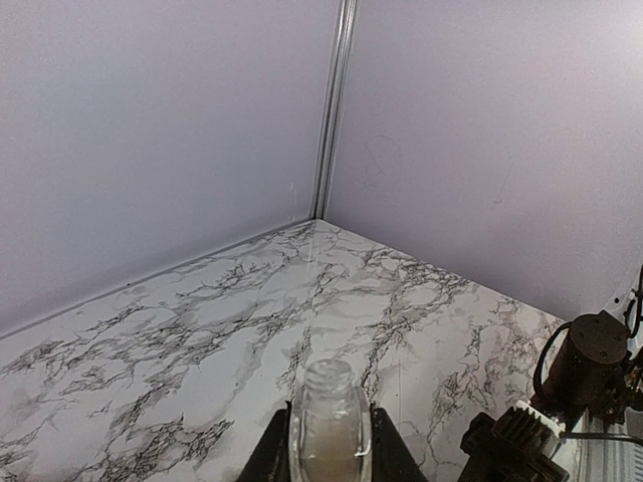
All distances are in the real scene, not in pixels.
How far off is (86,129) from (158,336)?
0.32 metres

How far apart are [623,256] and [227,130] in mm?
853

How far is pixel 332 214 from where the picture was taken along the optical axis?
940mm

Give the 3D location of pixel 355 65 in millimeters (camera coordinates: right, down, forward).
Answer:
(68, -453, 763)

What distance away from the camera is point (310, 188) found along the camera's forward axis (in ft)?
2.94

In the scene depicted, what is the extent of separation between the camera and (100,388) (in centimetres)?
32.1

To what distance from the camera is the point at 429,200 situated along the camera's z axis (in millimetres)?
762

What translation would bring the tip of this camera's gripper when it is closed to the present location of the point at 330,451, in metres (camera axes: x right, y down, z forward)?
(0.000, -0.003, -0.020)

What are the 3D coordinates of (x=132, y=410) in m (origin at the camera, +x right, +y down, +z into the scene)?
(-0.220, 0.183, 0.307)

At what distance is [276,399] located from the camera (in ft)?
1.20

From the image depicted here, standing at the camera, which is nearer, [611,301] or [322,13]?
[611,301]

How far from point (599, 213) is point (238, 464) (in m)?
0.75

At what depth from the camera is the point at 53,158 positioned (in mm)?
362

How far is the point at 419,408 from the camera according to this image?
0.38 m

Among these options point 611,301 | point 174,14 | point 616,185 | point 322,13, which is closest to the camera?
point 611,301

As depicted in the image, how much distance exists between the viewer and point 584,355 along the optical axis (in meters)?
0.20

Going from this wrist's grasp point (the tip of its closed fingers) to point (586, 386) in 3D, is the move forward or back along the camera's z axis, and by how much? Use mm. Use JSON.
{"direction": "forward", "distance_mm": 111}

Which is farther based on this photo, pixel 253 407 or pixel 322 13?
pixel 322 13

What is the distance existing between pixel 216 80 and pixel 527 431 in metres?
0.65

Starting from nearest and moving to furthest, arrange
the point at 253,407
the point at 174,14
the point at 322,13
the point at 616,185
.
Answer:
the point at 253,407, the point at 174,14, the point at 616,185, the point at 322,13

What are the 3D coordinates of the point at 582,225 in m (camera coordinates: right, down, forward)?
(0.528, -0.046, 0.567)

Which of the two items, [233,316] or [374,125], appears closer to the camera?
[233,316]

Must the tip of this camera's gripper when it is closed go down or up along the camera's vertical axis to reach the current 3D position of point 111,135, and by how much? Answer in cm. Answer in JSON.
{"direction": "up", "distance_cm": 22.5}

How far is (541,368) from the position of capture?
0.865 feet

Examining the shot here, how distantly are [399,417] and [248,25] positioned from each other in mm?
692

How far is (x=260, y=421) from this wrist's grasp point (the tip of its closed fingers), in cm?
28.7

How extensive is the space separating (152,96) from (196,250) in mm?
311
